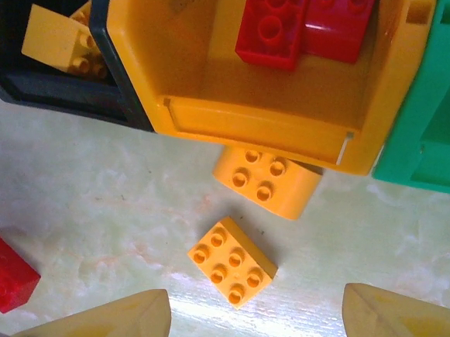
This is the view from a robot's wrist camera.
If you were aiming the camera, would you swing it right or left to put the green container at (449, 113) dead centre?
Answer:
right
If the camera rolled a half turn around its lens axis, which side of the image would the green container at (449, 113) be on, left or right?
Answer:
left
